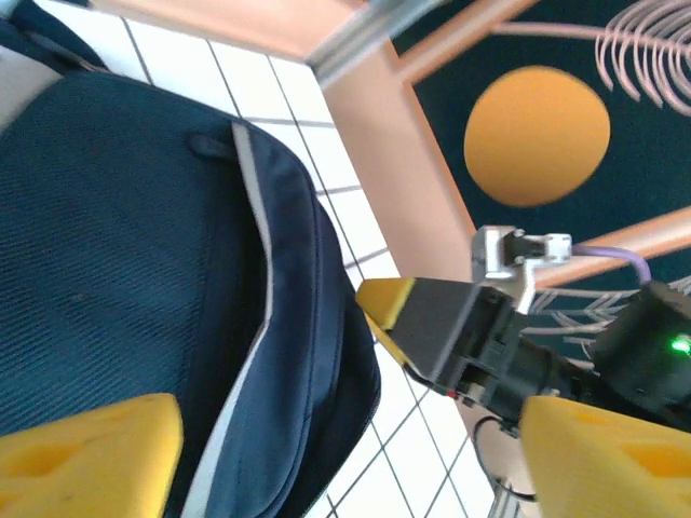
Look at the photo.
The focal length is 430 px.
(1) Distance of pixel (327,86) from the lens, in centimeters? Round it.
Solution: 71 cm
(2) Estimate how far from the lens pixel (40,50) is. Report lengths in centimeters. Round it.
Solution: 26 cm
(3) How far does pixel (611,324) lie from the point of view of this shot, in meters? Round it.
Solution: 0.26 m
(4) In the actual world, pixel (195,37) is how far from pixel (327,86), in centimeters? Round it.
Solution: 28 cm
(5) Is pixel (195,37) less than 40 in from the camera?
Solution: yep
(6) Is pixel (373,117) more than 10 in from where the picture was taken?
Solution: yep
